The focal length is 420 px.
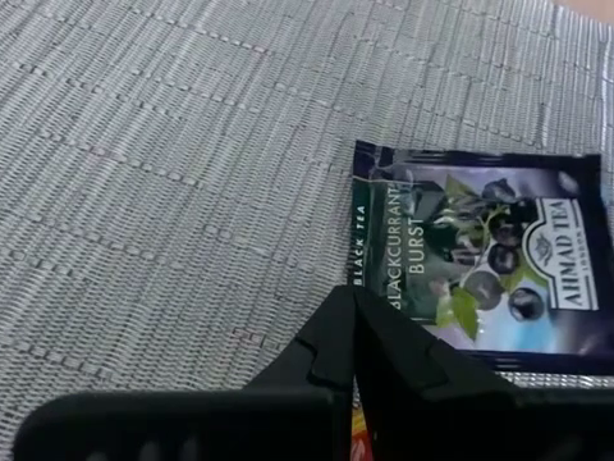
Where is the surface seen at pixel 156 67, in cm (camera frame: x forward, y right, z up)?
(23.0, -8.3, 9.0)

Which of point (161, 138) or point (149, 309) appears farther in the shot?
point (161, 138)

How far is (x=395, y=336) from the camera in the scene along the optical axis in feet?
0.244

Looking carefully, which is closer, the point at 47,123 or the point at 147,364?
the point at 147,364

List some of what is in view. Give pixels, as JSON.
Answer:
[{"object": "dark blue tea sachet", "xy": [503, 268]}]

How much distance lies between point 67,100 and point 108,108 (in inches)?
0.83

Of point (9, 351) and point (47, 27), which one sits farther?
point (47, 27)

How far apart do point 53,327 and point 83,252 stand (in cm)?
3.4

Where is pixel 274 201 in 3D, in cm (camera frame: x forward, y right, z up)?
(20.7, -1.6, 1.4)

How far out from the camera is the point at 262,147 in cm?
21.8

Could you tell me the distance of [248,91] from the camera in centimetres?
23.0

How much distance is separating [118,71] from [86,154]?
0.053 m

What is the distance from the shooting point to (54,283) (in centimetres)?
18.2

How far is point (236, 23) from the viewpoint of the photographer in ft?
0.811

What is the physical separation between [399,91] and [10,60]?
211 mm

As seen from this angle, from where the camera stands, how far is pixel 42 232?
18.9 centimetres

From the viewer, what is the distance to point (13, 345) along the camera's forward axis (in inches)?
6.74

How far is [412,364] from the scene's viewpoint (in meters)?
0.064
